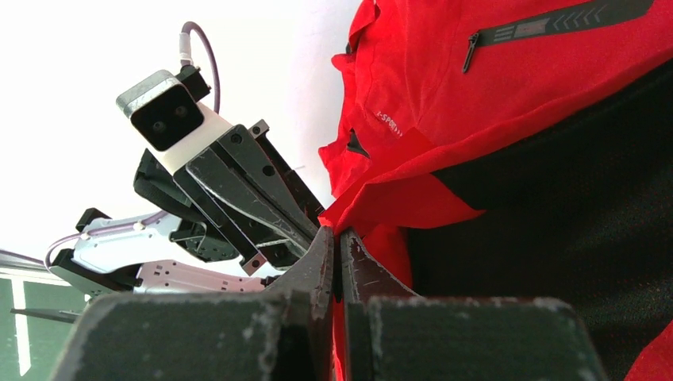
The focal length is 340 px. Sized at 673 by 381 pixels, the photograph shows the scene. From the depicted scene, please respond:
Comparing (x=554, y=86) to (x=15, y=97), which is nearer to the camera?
(x=554, y=86)

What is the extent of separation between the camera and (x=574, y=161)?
7.01 inches

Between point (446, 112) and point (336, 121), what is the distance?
493mm

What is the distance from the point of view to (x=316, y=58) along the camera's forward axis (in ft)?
2.41

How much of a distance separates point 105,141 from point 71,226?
261mm

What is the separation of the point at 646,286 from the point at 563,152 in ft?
0.24

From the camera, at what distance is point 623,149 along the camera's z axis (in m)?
0.15

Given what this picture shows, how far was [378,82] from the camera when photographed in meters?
0.49

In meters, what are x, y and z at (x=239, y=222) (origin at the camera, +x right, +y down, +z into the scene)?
(-0.072, 0.023, 0.245)

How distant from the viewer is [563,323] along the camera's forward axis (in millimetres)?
33

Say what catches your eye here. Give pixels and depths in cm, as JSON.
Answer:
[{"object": "pocket zip", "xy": [555, 20], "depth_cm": 22.2}]

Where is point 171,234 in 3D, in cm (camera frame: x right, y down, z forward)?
(-19.5, 5.0, 39.3)

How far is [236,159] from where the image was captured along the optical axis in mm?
234

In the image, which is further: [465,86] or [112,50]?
[112,50]

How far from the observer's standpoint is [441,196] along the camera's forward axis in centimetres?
18.7

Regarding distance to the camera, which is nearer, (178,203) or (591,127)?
(591,127)

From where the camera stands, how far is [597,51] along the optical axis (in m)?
0.19

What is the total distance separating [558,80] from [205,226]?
0.34 meters
